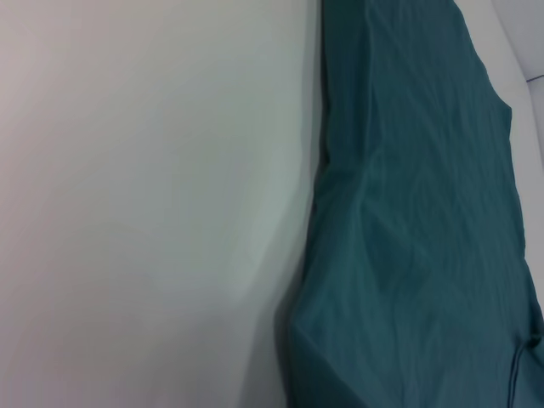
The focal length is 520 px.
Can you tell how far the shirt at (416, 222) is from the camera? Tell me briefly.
It's 14.9 in away.
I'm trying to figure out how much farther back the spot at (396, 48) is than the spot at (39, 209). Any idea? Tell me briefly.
Roughly 11.4 in farther from the camera.
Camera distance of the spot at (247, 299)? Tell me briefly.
Roughly 8.6 in.
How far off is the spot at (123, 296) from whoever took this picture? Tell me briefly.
Roughly 6.6 in.
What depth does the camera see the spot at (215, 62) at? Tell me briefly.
It's 9.5 in away.
